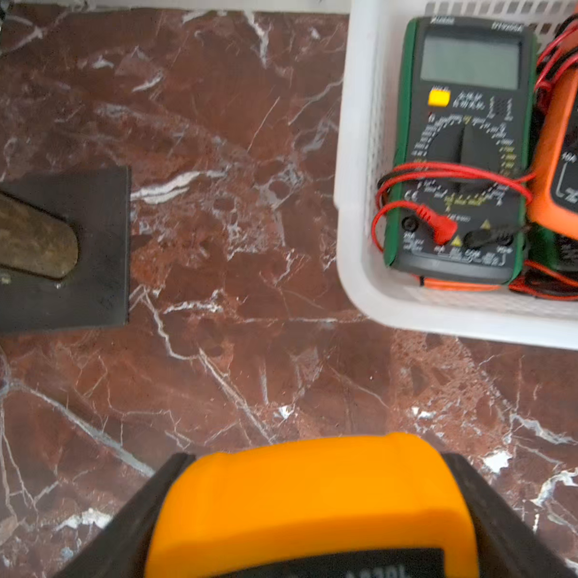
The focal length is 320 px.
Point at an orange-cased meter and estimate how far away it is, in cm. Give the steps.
Position in the image: (328, 500)
Edges: (163, 505), (466, 505)
Size in pixels = 466 − 163 = 303 px
Real size ≈ 6.4 cm
Depth = focal length × real size / size in pixels = 320 × 6.4 / 303 = 6.8 cm
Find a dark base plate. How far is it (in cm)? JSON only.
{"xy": [29, 304], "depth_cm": 30.7}
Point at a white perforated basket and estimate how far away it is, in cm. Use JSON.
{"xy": [498, 316], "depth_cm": 17.0}
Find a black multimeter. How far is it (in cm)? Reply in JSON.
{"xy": [469, 59], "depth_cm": 21.4}
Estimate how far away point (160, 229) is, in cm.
30.8
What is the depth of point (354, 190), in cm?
18.6
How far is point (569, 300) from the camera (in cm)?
23.6
